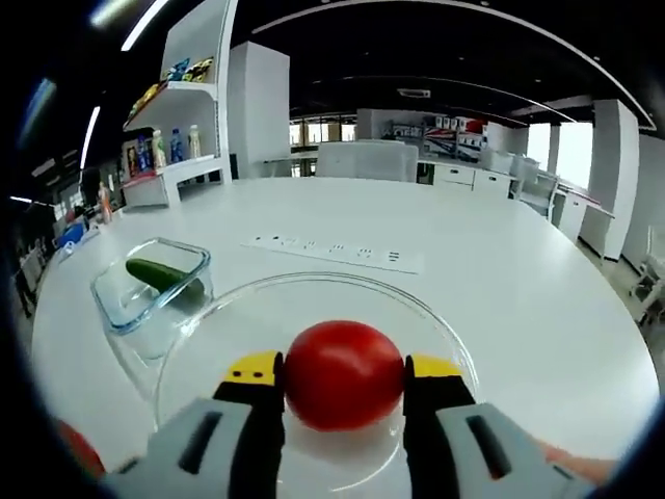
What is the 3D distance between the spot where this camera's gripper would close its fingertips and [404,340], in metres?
0.067

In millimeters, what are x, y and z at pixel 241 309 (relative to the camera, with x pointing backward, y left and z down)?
(-210, 112, 63)

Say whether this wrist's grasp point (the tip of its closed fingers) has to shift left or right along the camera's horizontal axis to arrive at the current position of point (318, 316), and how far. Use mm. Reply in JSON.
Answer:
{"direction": "left", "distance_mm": 38}

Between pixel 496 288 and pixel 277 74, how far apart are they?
364.2 cm

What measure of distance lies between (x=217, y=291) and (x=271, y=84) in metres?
3.333

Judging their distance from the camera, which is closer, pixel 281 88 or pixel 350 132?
pixel 281 88

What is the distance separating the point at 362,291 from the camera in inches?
9.48

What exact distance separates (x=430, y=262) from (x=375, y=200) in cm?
31.9

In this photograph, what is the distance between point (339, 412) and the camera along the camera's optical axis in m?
0.075

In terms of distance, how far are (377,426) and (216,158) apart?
3.676ft

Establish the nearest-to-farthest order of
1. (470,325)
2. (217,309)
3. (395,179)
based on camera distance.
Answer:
(470,325), (217,309), (395,179)

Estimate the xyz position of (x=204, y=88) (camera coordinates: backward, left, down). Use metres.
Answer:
(-0.625, 0.643, -0.731)

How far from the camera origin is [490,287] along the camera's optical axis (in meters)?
0.235

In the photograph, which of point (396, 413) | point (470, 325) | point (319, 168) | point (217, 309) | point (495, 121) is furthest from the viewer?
point (495, 121)

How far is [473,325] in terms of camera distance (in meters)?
0.184

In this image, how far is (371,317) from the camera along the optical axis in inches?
8.05

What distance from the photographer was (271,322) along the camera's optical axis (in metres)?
0.196

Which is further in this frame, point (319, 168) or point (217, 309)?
point (319, 168)

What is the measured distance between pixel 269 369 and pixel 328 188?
0.669 meters

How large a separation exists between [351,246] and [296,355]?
9.82 inches

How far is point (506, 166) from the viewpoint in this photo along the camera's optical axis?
1.630 m

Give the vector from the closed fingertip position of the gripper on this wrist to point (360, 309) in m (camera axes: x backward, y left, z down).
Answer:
(-0.088, -0.003, 0.004)

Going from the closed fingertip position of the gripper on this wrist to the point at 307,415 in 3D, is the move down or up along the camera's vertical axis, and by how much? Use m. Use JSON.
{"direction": "down", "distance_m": 0.020}

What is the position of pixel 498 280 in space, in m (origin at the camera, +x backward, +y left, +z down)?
(-0.246, -0.208, 0.041)

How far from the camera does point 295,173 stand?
135.42 inches

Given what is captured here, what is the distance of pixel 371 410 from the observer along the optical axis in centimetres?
7.7

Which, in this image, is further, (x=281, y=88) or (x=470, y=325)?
(x=281, y=88)
